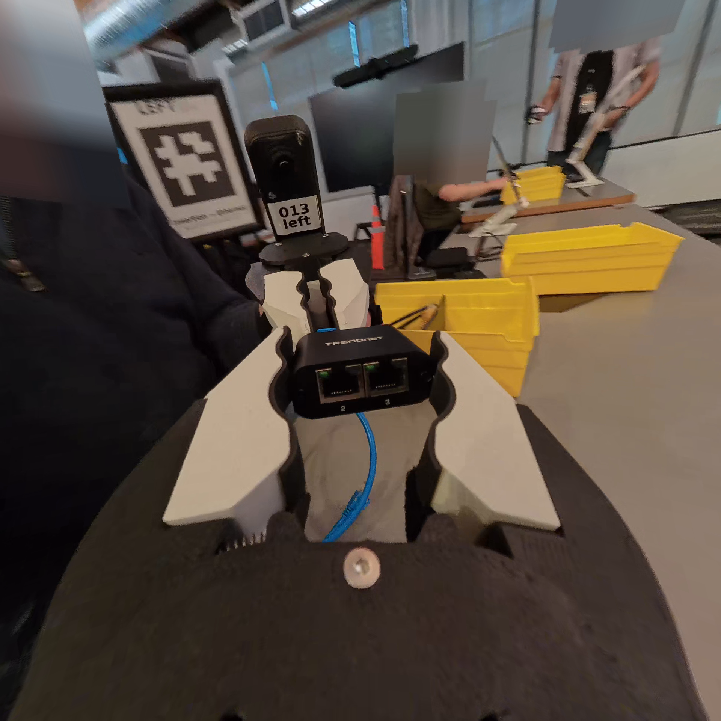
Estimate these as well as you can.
Need to know if the small black switch at (353,347) is further from the camera than the grey table at (605,390).
Answer: no
Which one is more distant from the lens: point (486,686) or the marker board at (183,163)?
Answer: marker board at (183,163)
Estimate depth: point (663,424). Give it in cm. Digits only.
Answer: 33.6
Compute the depth of point (708,682) in camera coordinates. Give it in cm. Digits only.
Answer: 17.8
Depth reading at point (341,163) (cm)? Digits only.
Answer: 362.3
distance from point (112,367) to the grey table at (605,390) (cm)? Digits only.
Answer: 59.7
Point (663,424) to the small black switch at (353,347), how far (cm)? Digits only.
Answer: 41.0
